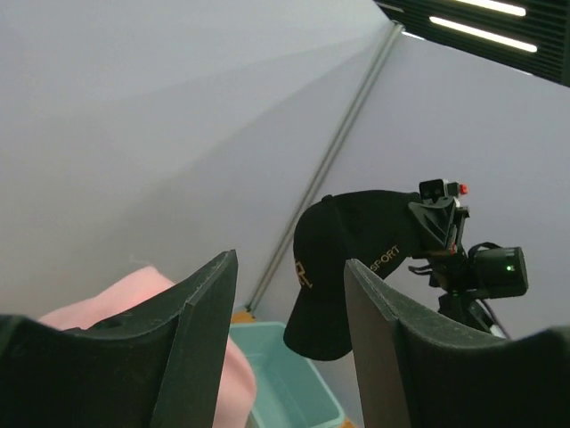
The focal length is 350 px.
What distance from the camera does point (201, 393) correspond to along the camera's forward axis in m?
0.095

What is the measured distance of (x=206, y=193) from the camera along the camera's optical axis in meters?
0.763

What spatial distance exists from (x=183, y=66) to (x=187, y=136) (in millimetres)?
128

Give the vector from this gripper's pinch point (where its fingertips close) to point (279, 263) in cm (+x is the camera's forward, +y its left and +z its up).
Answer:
(98.4, 3.6, -13.2)

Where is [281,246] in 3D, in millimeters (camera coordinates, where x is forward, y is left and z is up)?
(1112, 28, -94)

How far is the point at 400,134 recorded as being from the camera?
2.937 ft

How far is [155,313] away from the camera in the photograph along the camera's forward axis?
7.9 cm

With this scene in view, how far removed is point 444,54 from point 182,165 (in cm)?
66.8

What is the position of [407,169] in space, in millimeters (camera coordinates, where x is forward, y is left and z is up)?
(885, -298, 120)

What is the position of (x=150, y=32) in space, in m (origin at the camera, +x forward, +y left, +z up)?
(0.504, 0.204, 0.270)

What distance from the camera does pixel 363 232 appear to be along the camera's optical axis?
17.68 inches

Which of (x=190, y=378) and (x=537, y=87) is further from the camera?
(x=537, y=87)

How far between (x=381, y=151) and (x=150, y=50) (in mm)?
615

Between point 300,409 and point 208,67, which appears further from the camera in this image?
point 300,409

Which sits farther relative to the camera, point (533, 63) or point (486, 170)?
point (533, 63)

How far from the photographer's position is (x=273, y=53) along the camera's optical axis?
68.6 cm

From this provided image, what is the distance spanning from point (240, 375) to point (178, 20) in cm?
51.1

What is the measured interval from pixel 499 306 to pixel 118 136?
83.7 cm

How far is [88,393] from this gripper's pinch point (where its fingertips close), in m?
0.105

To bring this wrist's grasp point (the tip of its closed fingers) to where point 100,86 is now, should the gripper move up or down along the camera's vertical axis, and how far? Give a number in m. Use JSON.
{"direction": "up", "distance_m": 0.205}

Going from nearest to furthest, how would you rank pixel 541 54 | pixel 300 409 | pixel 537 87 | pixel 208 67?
pixel 208 67 → pixel 537 87 → pixel 300 409 → pixel 541 54

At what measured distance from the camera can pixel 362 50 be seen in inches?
34.61

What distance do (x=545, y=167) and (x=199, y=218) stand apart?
0.746m

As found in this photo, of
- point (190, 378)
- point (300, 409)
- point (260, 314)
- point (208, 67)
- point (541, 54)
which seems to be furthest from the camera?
point (541, 54)

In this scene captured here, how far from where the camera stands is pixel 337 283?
0.440 m

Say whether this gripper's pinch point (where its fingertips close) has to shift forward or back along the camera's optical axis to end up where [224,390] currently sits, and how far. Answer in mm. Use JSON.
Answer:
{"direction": "forward", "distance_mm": 90}

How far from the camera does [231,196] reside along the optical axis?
82.8cm
